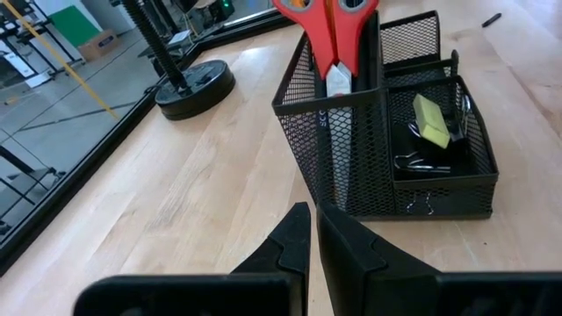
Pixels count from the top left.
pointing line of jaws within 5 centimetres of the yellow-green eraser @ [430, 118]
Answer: no
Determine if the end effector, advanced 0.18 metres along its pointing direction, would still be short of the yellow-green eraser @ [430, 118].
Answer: no
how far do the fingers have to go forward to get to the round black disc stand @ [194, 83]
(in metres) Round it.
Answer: about 0.34 metres
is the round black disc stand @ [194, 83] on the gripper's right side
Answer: no
